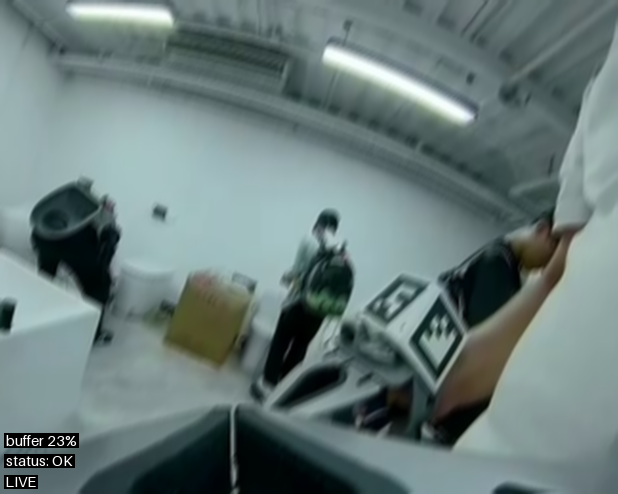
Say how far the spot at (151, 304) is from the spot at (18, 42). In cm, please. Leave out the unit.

348

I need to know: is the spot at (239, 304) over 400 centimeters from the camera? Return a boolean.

false

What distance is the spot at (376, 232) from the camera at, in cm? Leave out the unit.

328

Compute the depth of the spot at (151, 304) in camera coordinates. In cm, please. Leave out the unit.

256

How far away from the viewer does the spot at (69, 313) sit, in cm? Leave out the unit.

78

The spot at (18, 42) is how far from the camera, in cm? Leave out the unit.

186

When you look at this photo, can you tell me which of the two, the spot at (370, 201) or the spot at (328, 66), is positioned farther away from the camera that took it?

spot at (370, 201)

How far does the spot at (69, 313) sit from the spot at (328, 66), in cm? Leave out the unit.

284

